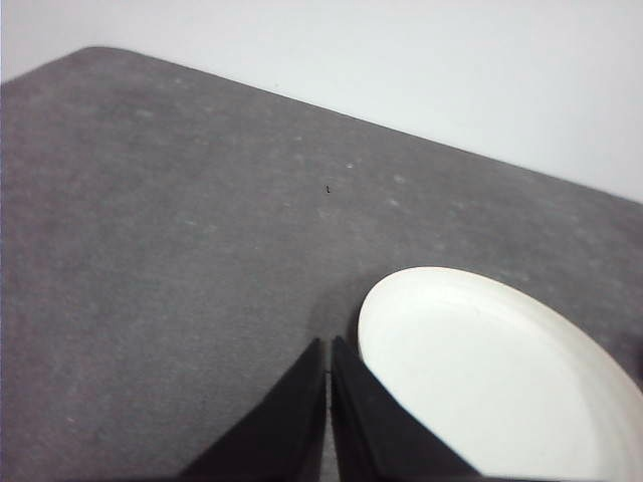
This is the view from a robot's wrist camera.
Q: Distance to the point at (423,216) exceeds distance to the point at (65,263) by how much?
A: approximately 0.213 m
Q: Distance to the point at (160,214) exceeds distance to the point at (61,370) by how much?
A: approximately 0.130 m
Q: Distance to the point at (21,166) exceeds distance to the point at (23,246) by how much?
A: approximately 0.068 m
